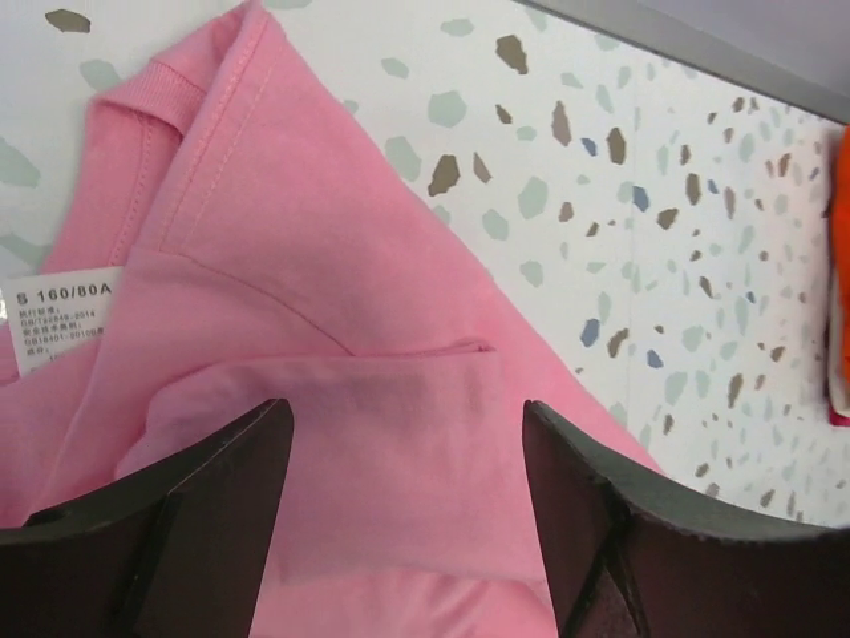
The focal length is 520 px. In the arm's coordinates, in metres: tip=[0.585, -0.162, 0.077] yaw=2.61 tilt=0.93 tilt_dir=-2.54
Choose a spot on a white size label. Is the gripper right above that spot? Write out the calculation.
White size label: pixel (57, 311)
Going straight down, the gripper lands at: (353, 390)
Offset right in the picture ~ -0.086 m
Offset up in the picture ~ 0.027 m
Picture right, in the arm's axes = (cos(yaw), sin(yaw)) = (cos(2.61), sin(2.61)) = (-0.862, 0.507)
Picture up, in the arm's axes = (-sin(yaw), cos(yaw)) = (-0.507, -0.862)
Move = offset right * picture right + offset up * picture up = -0.086 * (-0.862, 0.507) + 0.027 * (-0.507, -0.862) = (0.060, -0.067) m
Target = tip + move = (0.585, -0.162) + (0.060, -0.067) = (0.645, -0.229) m
Distance to move = sqrt(0.060**2 + (-0.067)**2) = 0.090 m
Lined up (within 0.02 m)? 0.090 >= 0.02, so no
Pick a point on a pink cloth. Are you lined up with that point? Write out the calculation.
Pink cloth: pixel (290, 275)
Going straight down, the gripper lands at: (353, 390)
Offset right in the picture ~ -0.021 m
Offset up in the picture ~ 0.039 m
Picture right, in the arm's axes = (cos(yaw), sin(yaw)) = (cos(2.61), sin(2.61)) = (-0.862, 0.507)
Picture up, in the arm's axes = (-sin(yaw), cos(yaw)) = (-0.507, -0.862)
Move = offset right * picture right + offset up * picture up = -0.021 * (-0.862, 0.507) + 0.039 * (-0.507, -0.862) = (-0.002, -0.044) m
Target = tip + move = (0.585, -0.162) + (-0.002, -0.044) = (0.583, -0.206) m
Distance to move = sqrt((-0.002)**2 + (-0.044)**2) = 0.044 m
Lined up (within 0.02 m)? 0.044 >= 0.02, so no
